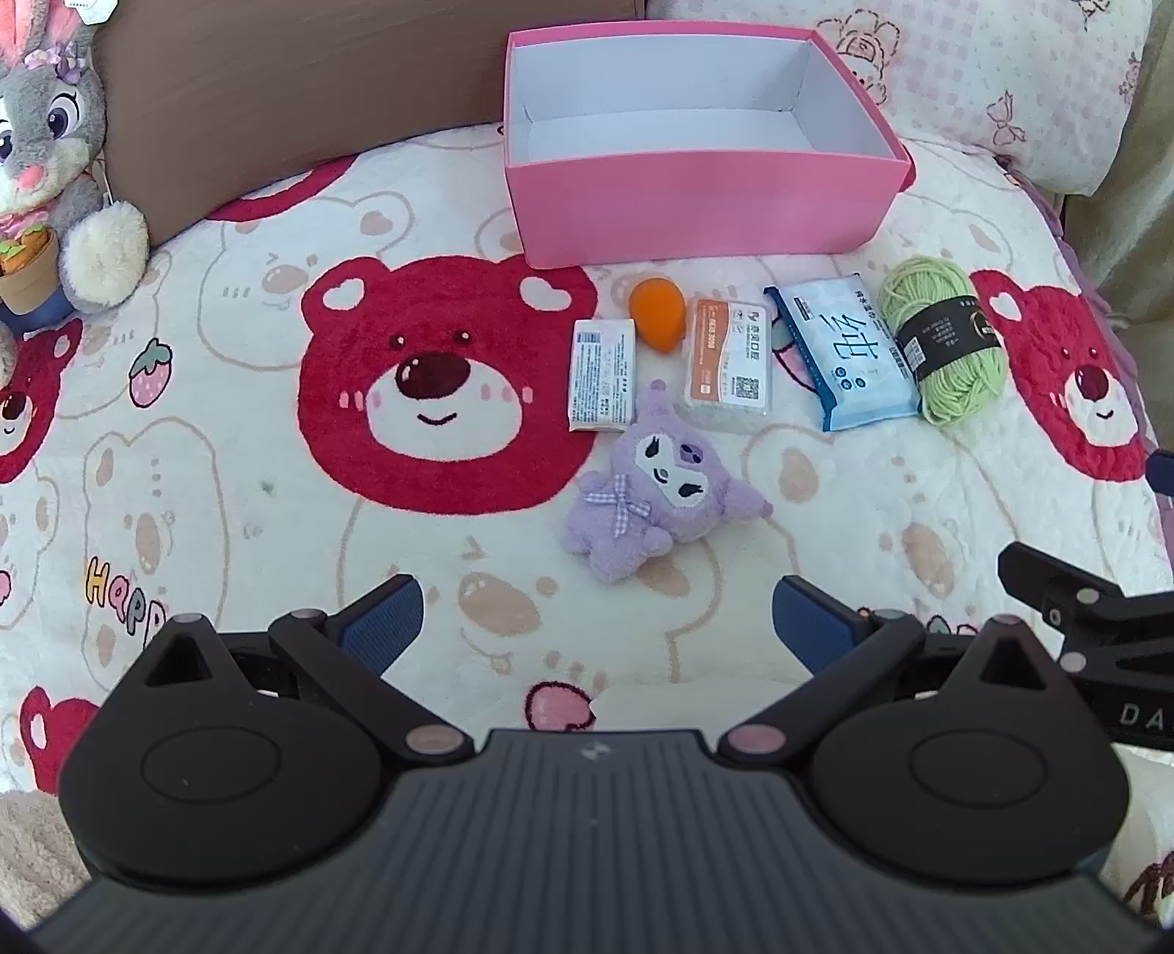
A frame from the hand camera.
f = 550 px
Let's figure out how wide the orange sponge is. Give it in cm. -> 4 cm
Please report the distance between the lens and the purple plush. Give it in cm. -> 30 cm
